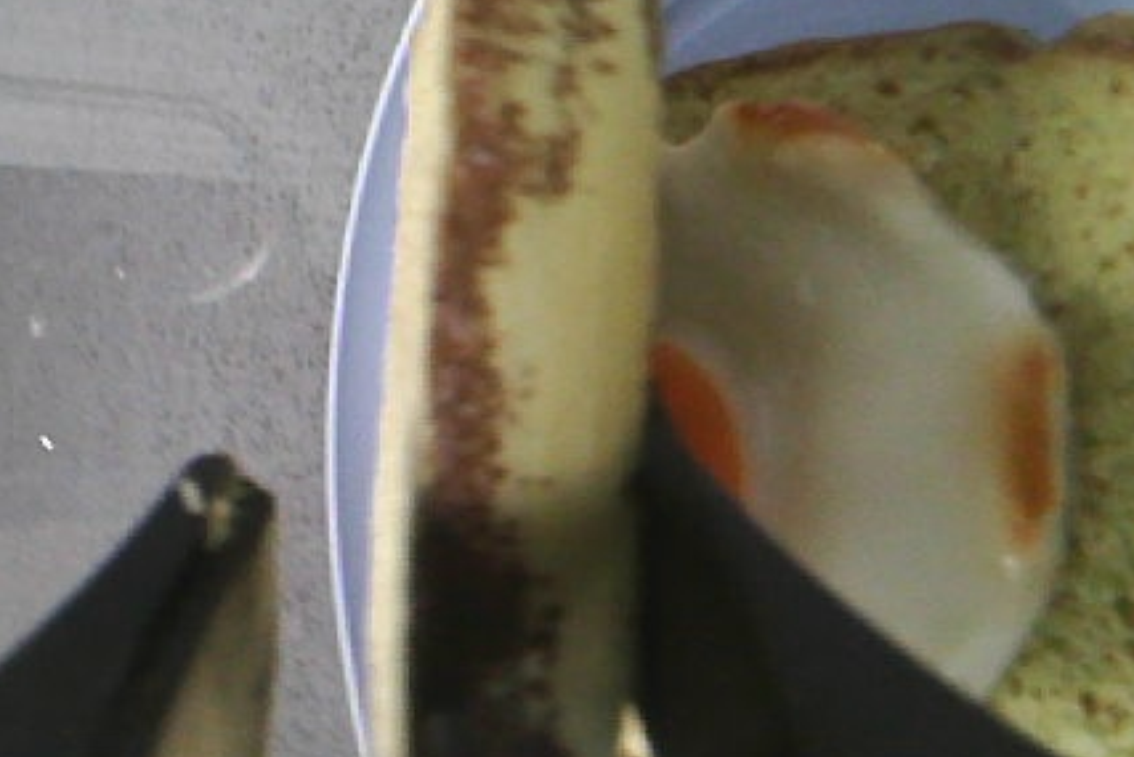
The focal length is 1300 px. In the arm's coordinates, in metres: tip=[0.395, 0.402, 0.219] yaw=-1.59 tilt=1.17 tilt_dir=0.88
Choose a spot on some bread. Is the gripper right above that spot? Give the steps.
Bread: pixel (1098, 155)
Spot straight below the gripper: (919, 536)
Gap right in the image ≈ 0.021 m
Gap up in the image ≈ 0.038 m
Image right, in the arm's axes = (cos(yaw), sin(yaw)) = (cos(-1.59), sin(-1.59)) = (-0.019, -1.000)
Image up, in the arm's axes = (-sin(yaw), cos(yaw)) = (1.000, -0.019)
Move = gap right * image right + gap up * image up = 0.021 * (-0.019, -1.000) + 0.038 * (1.000, -0.019) = (0.038, -0.022) m
New position = tip + move = (0.395, 0.402) + (0.038, -0.022) = (0.433, 0.380) m
Distance to move = sqrt(0.038^2 + (-0.022)^2) = 0.044 m
Lined up (within 0.02 m)? 0.044 >= 0.02, so no
